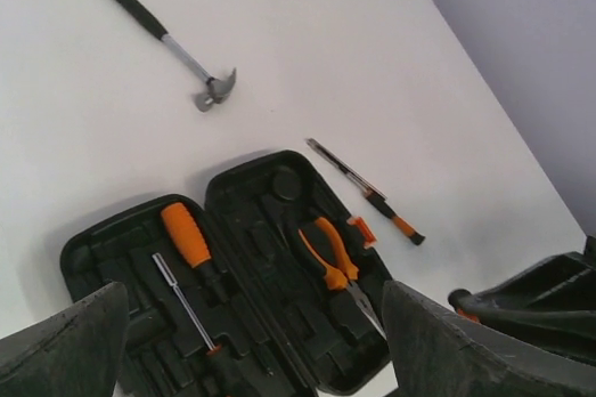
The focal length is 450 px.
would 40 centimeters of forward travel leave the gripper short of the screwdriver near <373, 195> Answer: nope
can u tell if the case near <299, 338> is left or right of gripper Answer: right
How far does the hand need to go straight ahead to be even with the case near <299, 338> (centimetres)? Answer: about 11.4 centimeters
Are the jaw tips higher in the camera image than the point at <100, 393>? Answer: yep
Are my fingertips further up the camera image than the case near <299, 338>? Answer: yep
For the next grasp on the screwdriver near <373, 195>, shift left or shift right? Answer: right
